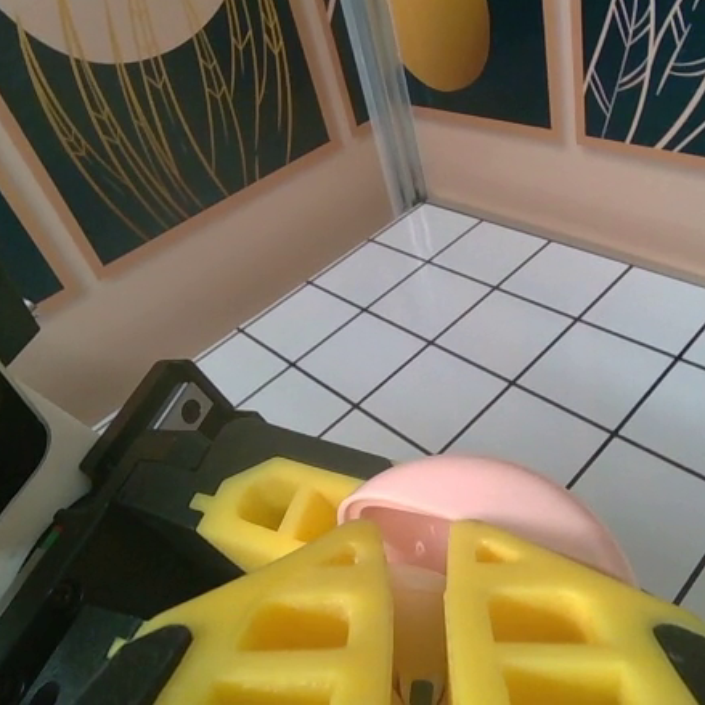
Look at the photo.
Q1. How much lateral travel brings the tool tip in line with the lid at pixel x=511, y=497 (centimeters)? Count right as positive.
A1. 1.4

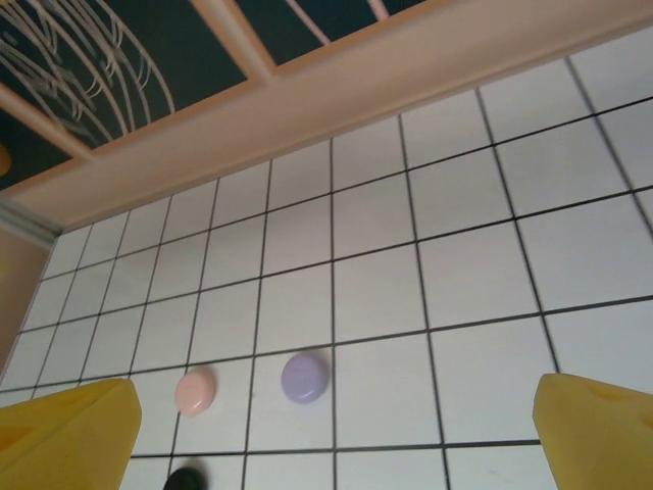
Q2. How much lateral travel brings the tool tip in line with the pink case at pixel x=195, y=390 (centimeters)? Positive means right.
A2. -15.4

